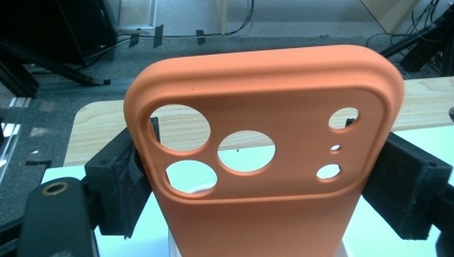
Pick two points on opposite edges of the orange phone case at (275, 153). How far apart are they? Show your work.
True size ~ 7.8 cm
Endpoints: (142, 161), (381, 147)
Size in the image = sqrt((381 - 142)**2 + (161 - 147)**2) = 239 px
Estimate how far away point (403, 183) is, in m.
0.07
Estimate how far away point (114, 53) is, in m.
1.32
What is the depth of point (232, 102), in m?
0.06
